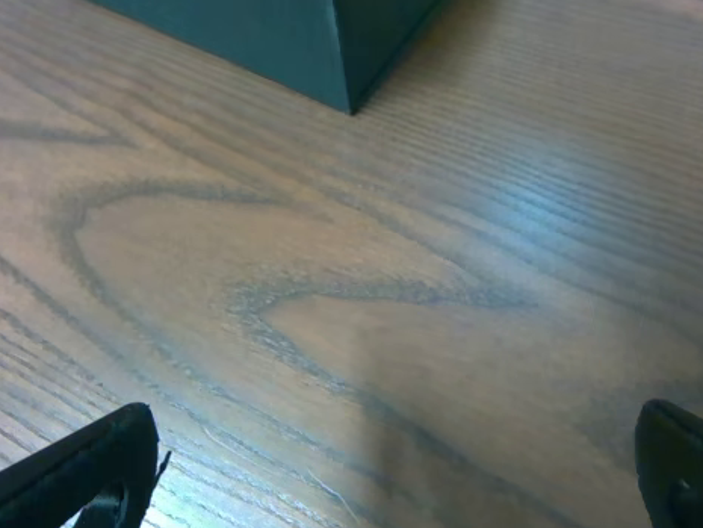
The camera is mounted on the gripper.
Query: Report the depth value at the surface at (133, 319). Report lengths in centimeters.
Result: 19.8
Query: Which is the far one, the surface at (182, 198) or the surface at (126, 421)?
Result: surface at (182, 198)
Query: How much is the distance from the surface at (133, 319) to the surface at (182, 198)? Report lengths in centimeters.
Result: 5.6
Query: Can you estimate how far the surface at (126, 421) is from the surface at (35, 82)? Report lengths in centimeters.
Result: 24.4
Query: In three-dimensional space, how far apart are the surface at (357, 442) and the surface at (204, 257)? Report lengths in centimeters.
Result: 9.7
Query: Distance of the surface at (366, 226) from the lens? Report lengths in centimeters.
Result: 20.4
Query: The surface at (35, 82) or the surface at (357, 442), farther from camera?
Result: surface at (35, 82)
